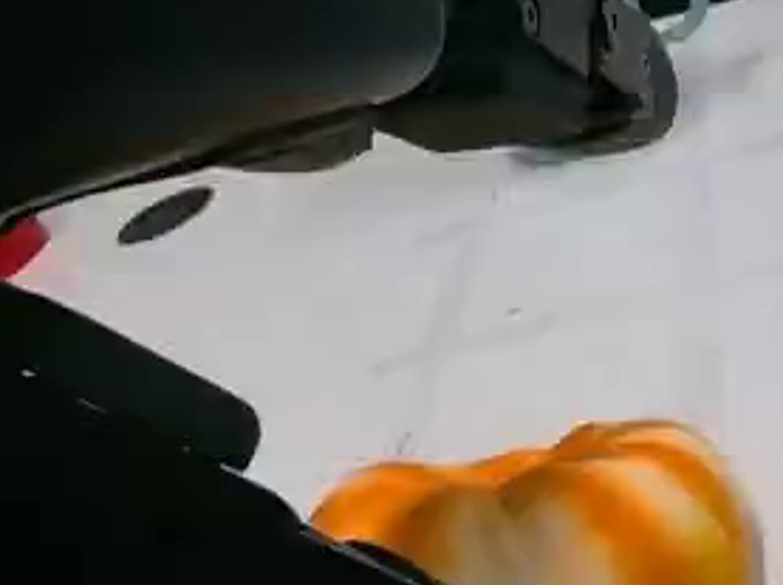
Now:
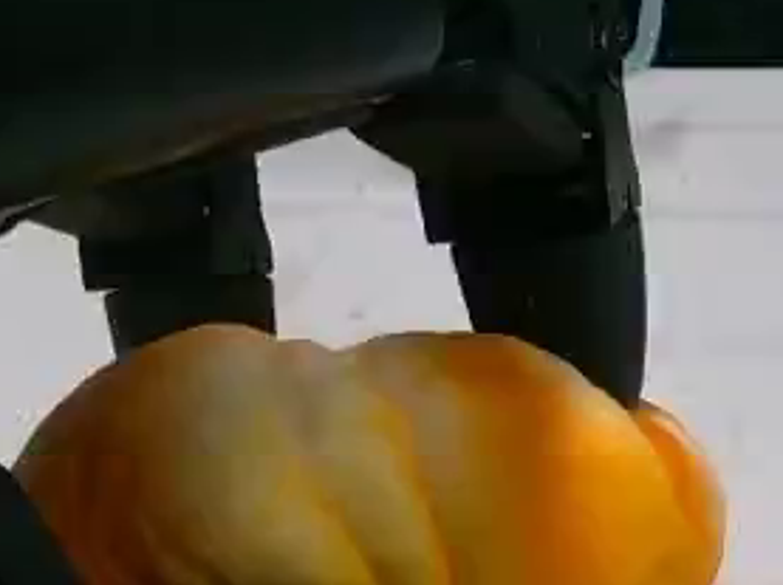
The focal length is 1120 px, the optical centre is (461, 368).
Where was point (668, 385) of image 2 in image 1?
[764, 307]
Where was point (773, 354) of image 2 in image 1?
out of view
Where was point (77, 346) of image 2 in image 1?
[308, 393]
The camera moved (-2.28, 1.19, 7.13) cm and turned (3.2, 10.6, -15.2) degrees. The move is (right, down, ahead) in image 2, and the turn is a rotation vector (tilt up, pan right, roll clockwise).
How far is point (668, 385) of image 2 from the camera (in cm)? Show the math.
In image 1: (764, 307)
Lens distortion: small
With the camera's turn undone = (764, 307) rotated by (-3.2, -10.6, 15.2) degrees = (549, 422)
Shift in x = 549 - 668 = -119 px
Pixels from centre = 549 - 461 = 88 px
Depth = (focal length * move right - pixels from centre * move ahead) / shift = (1120 * (-2.28) - 88 * 7.13) / (-119) = (-2553.6 - 627.44) / (-119) = -3181.04 / (-119) = 26.7 cm
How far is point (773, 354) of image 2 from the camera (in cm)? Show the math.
In image 1: out of view, so can't triangulate
Estimated depth: about 28.0 cm
